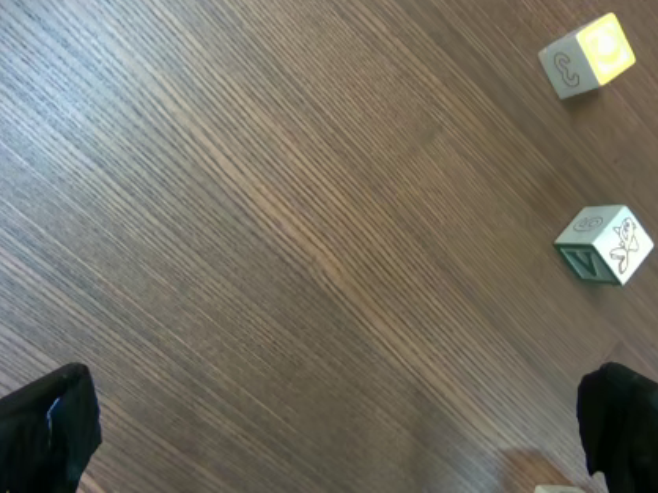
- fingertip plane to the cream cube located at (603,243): 15 centimetres.
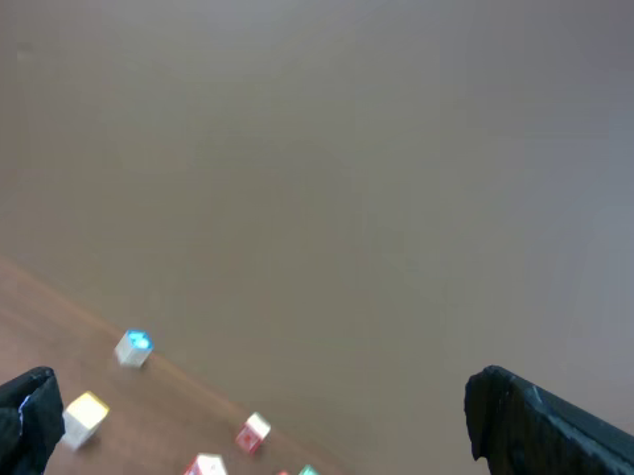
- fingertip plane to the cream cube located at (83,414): 21 centimetres.
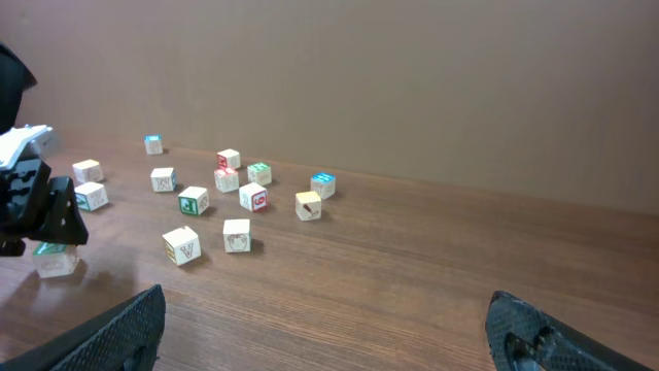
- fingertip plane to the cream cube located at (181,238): 25 centimetres.
